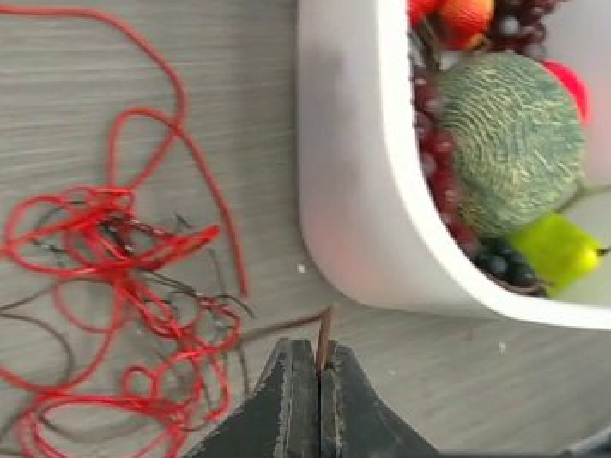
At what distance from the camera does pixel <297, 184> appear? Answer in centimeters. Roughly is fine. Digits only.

45

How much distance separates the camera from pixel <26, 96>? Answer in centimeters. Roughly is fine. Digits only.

38

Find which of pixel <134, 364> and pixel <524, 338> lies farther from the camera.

pixel <524, 338>

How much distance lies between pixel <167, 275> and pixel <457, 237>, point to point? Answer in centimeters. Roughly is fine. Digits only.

17

